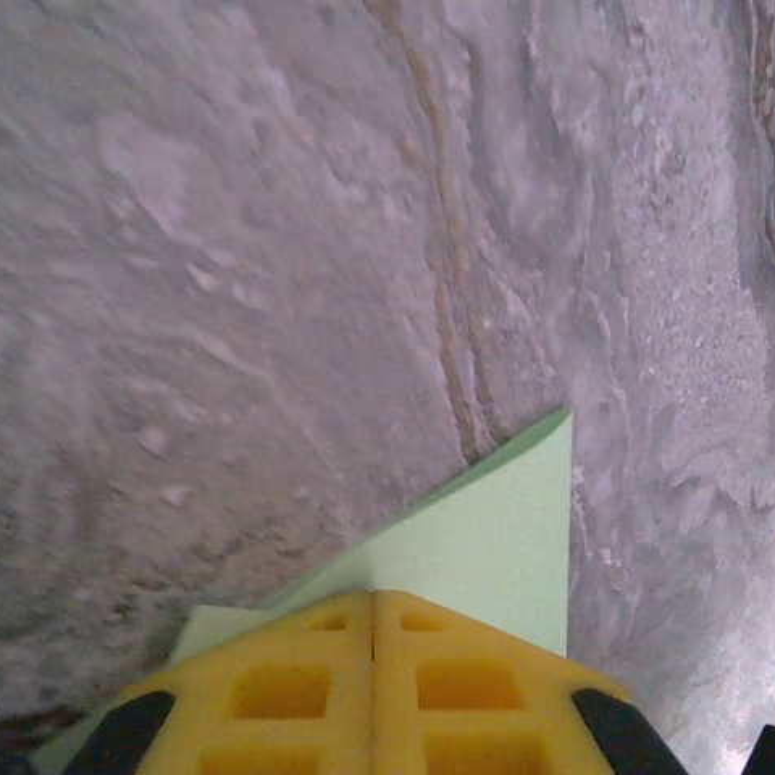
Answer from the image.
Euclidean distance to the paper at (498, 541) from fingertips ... 3.3 centimetres.
